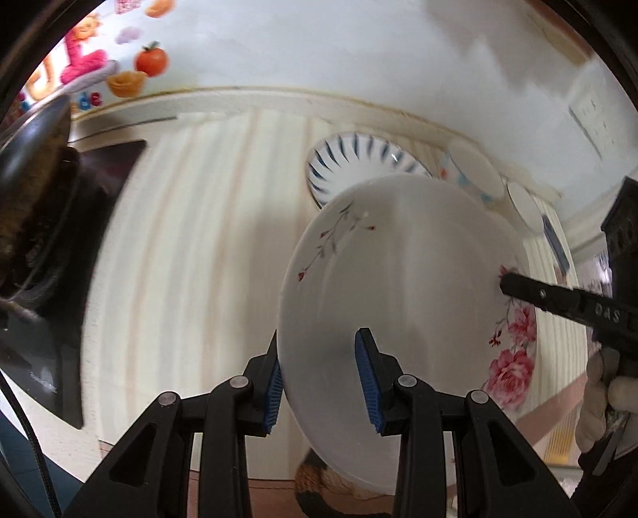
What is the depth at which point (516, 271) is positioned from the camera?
147mm

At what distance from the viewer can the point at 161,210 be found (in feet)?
0.812

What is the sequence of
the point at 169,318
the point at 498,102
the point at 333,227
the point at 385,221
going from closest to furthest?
the point at 333,227, the point at 385,221, the point at 169,318, the point at 498,102

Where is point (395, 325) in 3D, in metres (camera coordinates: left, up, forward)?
(-0.047, -0.035, 0.151)

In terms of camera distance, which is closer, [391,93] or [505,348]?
[505,348]

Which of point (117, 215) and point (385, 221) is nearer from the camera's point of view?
point (385, 221)

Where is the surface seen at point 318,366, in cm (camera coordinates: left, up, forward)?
(0.2, -4.8, 11.9)

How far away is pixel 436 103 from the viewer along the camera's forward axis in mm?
304

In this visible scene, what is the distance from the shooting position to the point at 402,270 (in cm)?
15.8

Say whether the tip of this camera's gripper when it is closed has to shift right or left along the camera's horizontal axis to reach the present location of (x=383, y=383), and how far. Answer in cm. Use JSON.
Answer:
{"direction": "right", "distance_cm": 2.1}

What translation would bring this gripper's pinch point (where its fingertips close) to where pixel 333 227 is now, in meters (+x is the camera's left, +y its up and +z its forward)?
(-0.006, 0.059, 0.000)

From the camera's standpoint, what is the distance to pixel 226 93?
287 millimetres

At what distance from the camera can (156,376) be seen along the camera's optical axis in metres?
0.191

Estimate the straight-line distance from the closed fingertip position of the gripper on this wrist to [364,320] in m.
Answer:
0.029

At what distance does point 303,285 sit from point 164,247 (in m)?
0.210

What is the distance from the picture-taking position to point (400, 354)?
14.7cm

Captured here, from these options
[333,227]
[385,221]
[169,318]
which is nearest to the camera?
[333,227]

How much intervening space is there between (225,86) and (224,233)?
0.253 m

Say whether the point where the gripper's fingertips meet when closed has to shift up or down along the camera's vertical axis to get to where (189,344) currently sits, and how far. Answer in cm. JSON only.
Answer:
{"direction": "down", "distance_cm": 3.8}

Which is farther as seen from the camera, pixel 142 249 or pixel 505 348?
pixel 142 249

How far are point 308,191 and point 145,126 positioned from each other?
325 millimetres

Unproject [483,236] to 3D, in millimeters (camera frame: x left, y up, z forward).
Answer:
(-123, 27, 157)

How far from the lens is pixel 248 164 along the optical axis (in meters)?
0.292

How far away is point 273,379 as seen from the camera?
8.1cm

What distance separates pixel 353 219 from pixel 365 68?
295 mm

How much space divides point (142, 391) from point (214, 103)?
0.415m

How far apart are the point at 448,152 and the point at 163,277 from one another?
0.402 meters
